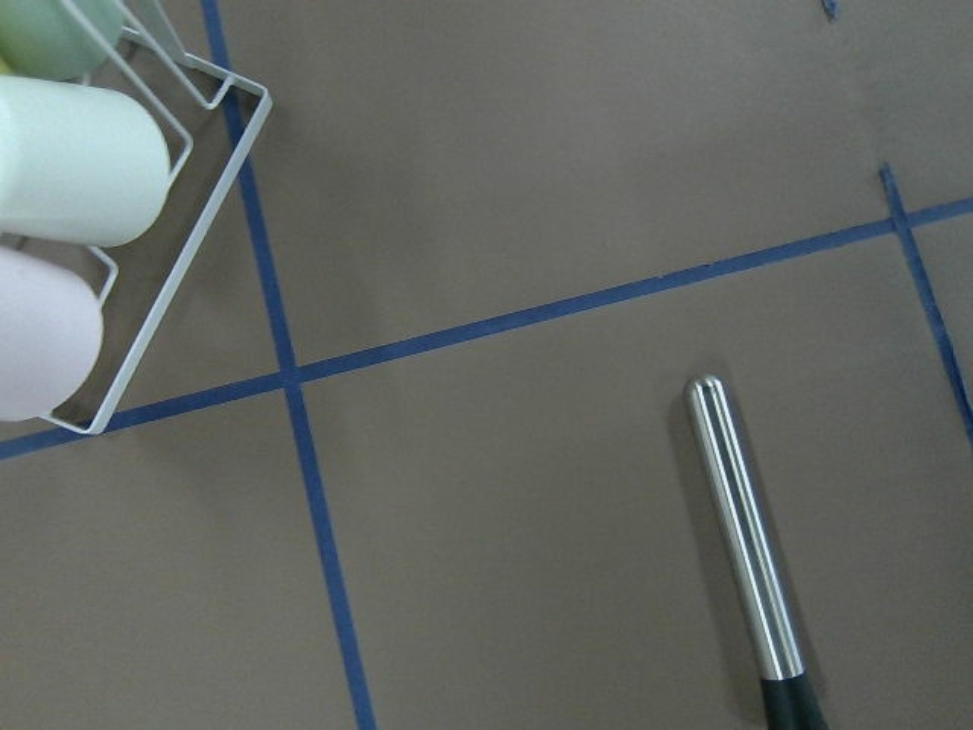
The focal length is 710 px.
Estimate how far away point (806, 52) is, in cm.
47.7
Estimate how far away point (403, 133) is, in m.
0.449
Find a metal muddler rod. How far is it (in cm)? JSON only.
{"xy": [792, 707], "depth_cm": 39.1}
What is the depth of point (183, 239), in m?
0.427
